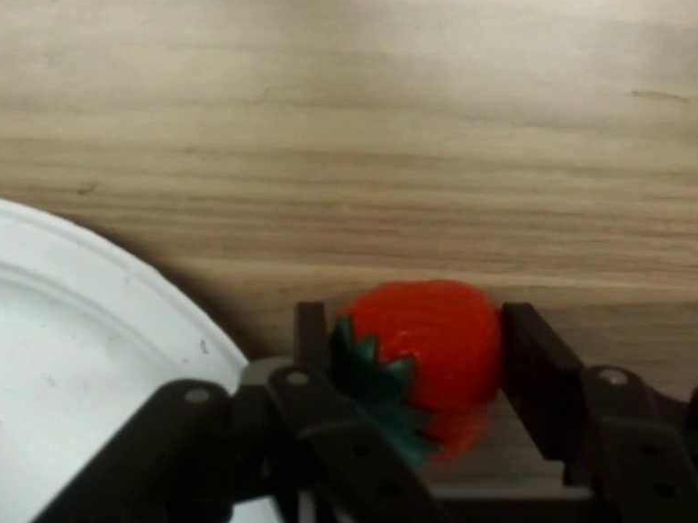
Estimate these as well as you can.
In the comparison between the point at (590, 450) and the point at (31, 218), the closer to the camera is the point at (590, 450).
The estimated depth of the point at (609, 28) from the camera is 0.180 meters.
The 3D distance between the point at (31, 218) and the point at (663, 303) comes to 0.171 meters.
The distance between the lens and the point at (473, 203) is 0.186 meters.
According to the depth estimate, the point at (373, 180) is 0.185 meters from the camera.
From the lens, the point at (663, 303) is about 0.190 meters away.
